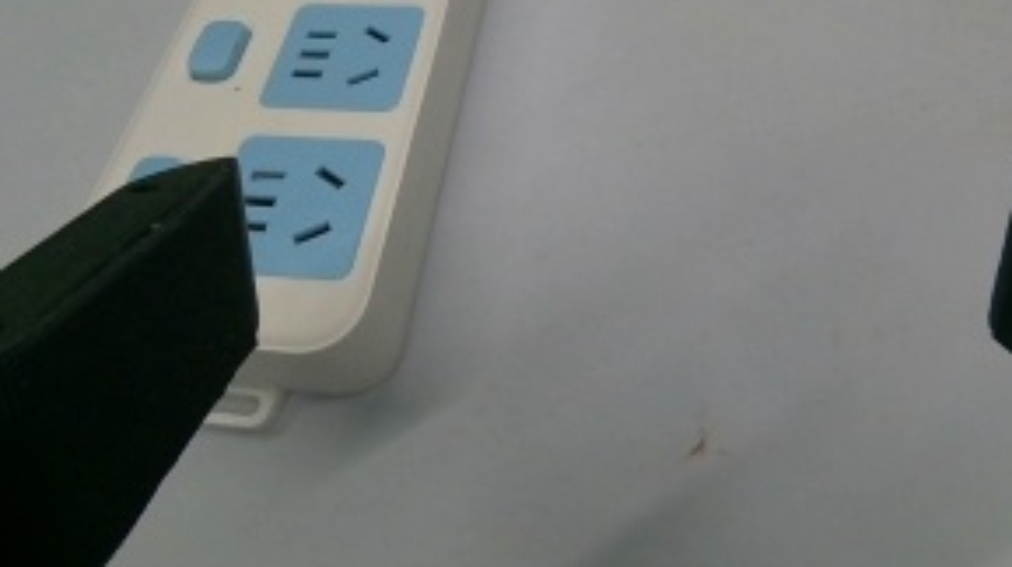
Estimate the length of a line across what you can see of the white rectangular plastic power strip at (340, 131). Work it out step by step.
Actual size ~ 7.3 cm
Endpoints: (153, 88), (446, 156)
Size in pixels = sqrt((446 - 153)**2 + (156 - 88)**2) = 301 px
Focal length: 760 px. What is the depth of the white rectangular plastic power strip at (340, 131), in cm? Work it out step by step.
Depth = focal length * actual size / size in pixels = 760 * 7.3 / 301 = 18.4 cm
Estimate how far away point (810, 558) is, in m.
0.15
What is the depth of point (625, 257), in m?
0.18
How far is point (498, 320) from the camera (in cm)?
17.7
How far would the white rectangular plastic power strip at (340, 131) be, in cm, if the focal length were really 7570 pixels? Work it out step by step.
Depth = focal length * actual size / size in pixels = 7570 * 7.3 / 301 = 183.6 cm
